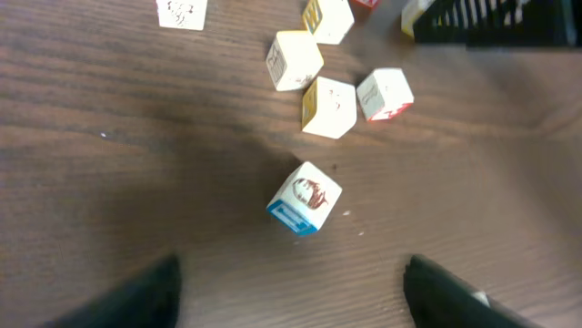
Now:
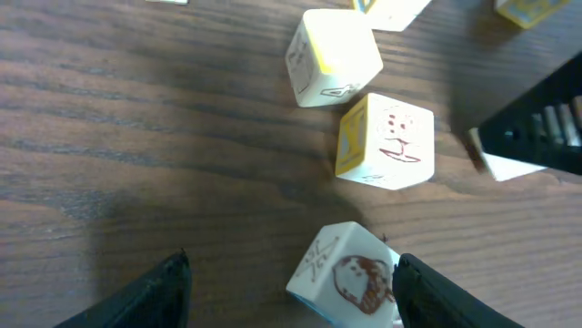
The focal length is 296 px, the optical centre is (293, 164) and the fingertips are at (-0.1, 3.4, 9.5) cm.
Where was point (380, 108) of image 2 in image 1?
[324, 85]
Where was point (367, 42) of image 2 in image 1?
[313, 48]
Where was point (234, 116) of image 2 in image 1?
[237, 96]
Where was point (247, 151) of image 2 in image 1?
[246, 116]
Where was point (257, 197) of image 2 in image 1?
[256, 141]
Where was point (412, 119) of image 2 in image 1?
[343, 92]
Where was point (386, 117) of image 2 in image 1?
[328, 91]
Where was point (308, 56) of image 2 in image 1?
[280, 57]
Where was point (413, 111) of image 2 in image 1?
[343, 87]
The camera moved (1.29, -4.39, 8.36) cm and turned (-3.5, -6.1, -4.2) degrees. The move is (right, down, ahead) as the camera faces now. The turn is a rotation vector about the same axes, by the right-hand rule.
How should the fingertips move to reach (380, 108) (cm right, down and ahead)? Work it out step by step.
Match in image 1: (324, 85)
Lens distortion: small
Without the rotation = (324, 85) rotated by (3.5, 6.1, 4.2) degrees = (364, 67)
Shift in y = 67 - 108 = -41 px
Pixels from centre = 67 - 164 = -97 px
Depth = (focal length * move down - pixels from centre * move ahead) / shift = (296 * (-4.39) - (-97) * 8.36) / (-41) = (-1299.44 - (-810.92)) / (-41) = -488.52 / (-41) = 11.9 cm
Right of the camera = (x - centre x) * depth / focal length = (380 - 293) * 11.9 / 296 = 3.5 cm
Down from the camera = (y - centre y) * depth / focal length = (108 - 164) * 11.9 / 296 = -2.3 cm
From the fingertips = (right, down, depth) - fingertips = (3.5, -2.3, 11.9) - (-0.1, 3.4, 9.5) = (3.6, -5.7, 2.4) cm
Between the fingers? no
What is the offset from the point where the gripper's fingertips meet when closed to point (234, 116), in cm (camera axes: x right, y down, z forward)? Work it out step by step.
Match in image 1: (237, 96)
Lens distortion: small
Without the rotation = (237, 96) rotated by (3.5, 6.1, 4.2) degrees = (274, 75)
Shift in y = 75 - 116 = -41 px
Pixels from centre = 75 - 164 = -89 px
Depth = (focal length * move down - pixels from centre * move ahead) / shift = (296 * (-4.39) - (-89) * 8.36) / (-41) = (-1299.44 - (-744.04)) / (-41) = -555.4 / (-41) = 13.5 cm
Right of the camera = (x - centre x) * depth / focal length = (234 - 293) * 13.5 / 296 = -2.7 cm
Down from the camera = (y - centre y) * depth / focal length = (116 - 164) * 13.5 / 296 = -2.2 cm
From the fingertips = (right, down, depth) - fingertips = (-2.7, -2.2, 13.5) - (-0.1, 3.4, 9.5) = (-2.6, -5.6, 4.0) cm
Between the fingers? no
